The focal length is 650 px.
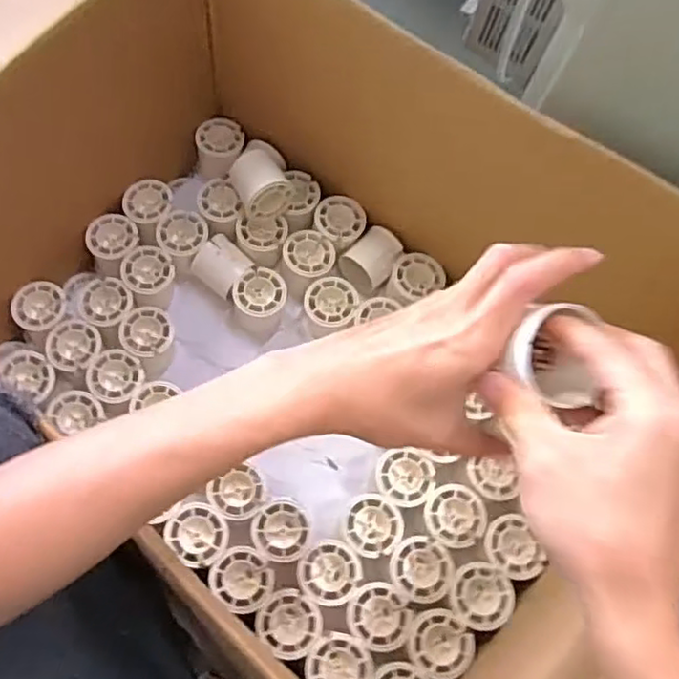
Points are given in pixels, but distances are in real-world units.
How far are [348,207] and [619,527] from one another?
19.95 inches

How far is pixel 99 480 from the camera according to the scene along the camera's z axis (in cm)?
29.0

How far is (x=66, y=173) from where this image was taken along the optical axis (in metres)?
0.61

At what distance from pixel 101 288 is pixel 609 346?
0.51 m

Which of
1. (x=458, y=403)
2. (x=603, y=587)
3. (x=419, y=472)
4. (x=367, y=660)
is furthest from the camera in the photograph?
(x=419, y=472)

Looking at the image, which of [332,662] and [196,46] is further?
[196,46]

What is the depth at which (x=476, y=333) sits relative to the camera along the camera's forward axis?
33.2 centimetres

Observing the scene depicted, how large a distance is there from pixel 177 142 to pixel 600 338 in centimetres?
54.5

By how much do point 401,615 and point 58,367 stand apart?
398 mm

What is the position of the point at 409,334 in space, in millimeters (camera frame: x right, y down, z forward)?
(34, -2, 344)

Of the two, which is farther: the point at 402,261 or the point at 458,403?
the point at 402,261

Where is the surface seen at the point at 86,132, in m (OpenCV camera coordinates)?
(-0.245, -0.200, 0.603)

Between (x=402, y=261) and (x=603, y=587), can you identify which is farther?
(x=402, y=261)

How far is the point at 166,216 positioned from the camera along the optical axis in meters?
0.69

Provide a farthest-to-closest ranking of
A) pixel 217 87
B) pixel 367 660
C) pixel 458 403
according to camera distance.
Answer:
pixel 217 87 → pixel 367 660 → pixel 458 403

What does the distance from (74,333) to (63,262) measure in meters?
0.09

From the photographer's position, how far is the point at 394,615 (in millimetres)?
590

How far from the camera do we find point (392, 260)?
0.71 meters

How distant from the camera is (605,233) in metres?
0.59

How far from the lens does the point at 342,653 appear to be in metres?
0.57

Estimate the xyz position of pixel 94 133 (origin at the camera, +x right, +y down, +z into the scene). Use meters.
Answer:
(-0.241, -0.201, 0.612)

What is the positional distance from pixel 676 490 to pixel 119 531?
0.25m

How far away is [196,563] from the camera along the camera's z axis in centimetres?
56.3
